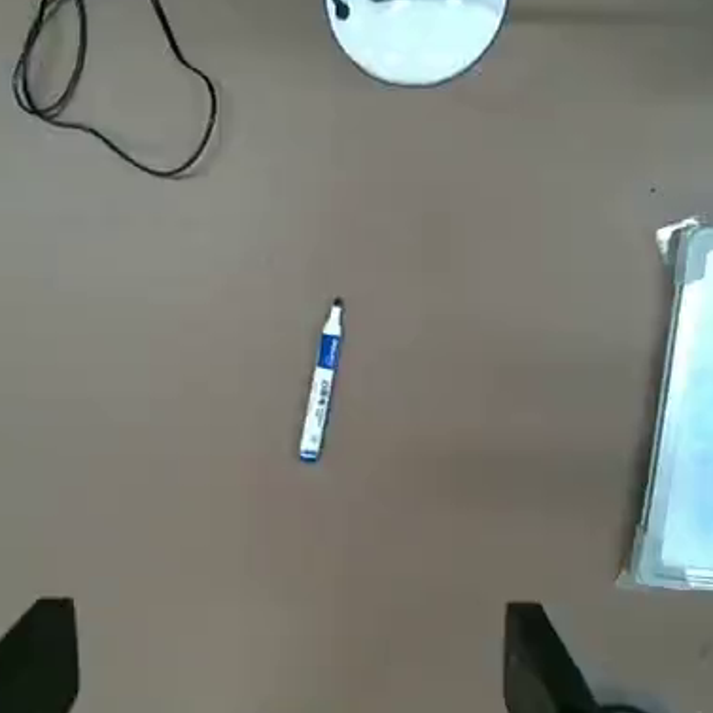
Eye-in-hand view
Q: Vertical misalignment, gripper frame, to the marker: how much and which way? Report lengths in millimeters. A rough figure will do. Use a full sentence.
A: In the gripper's frame, the marker sits relative to its pointing line, up or down, at 30 millimetres up.
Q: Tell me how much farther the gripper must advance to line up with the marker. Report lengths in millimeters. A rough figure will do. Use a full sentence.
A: Along where the gripper points, the separation between its tips and the marker is 446 millimetres.
